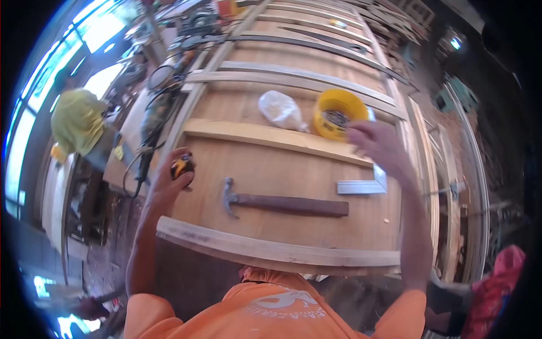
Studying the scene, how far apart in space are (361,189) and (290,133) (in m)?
0.26

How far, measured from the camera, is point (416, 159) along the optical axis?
467 mm

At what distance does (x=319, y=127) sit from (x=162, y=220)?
1.678 feet

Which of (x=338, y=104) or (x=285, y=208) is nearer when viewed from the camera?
(x=285, y=208)

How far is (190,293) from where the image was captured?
4.552 ft

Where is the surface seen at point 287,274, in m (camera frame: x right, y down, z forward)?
(0.054, 0.307, 0.506)

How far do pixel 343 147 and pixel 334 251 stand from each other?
290 millimetres

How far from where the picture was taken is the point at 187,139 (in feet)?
1.59

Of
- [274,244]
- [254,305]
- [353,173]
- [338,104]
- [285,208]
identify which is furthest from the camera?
[338,104]

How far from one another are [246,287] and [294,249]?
0.17 metres

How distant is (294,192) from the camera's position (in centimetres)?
45.1

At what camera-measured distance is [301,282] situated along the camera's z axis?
1.611 feet

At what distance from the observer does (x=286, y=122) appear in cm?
46.6

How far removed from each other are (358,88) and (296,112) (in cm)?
30.6

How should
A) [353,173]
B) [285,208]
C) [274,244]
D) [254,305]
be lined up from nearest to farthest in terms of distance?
[254,305]
[274,244]
[285,208]
[353,173]

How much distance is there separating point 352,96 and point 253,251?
513 mm

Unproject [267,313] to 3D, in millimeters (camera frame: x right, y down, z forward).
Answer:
(-7, 238, 243)

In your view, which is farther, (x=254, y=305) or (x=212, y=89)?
(x=212, y=89)

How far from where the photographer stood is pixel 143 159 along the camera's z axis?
0.51 metres

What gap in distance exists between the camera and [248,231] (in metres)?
0.43

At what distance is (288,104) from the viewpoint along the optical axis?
461mm

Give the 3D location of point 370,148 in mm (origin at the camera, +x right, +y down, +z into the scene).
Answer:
(178, -56, 270)

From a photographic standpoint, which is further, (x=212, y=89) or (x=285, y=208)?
(x=212, y=89)
